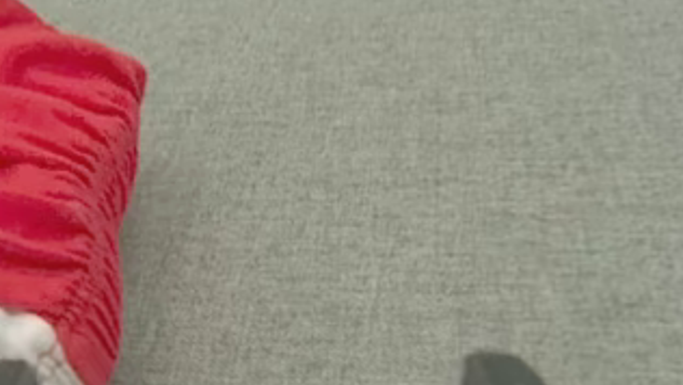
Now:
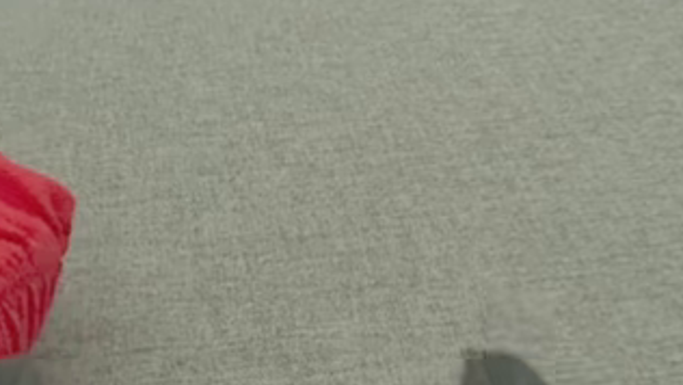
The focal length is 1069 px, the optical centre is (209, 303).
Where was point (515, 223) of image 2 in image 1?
out of view
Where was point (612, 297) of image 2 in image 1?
out of view
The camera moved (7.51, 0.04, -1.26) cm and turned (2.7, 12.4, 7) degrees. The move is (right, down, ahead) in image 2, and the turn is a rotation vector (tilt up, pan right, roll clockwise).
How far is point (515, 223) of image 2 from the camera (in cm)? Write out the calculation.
Match in image 1: out of view, so can't triangulate
Estimated depth ~ 24.3 cm
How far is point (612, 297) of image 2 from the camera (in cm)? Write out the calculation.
Match in image 1: out of view, so can't triangulate
Estimated depth ~ 22.3 cm
